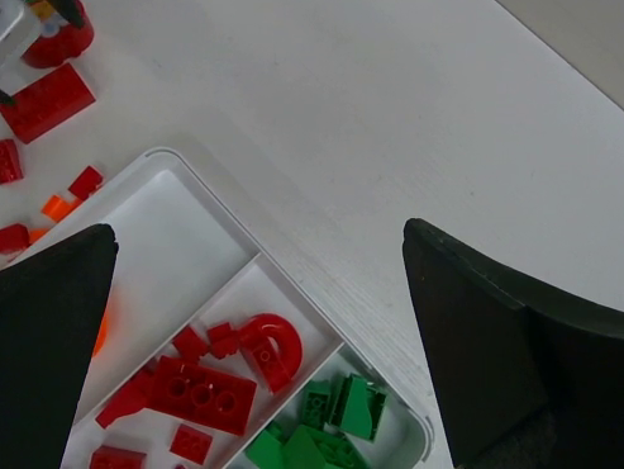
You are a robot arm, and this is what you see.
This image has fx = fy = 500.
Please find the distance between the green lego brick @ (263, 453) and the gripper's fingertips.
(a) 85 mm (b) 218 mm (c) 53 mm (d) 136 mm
b
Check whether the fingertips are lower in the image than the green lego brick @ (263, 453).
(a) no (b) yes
a
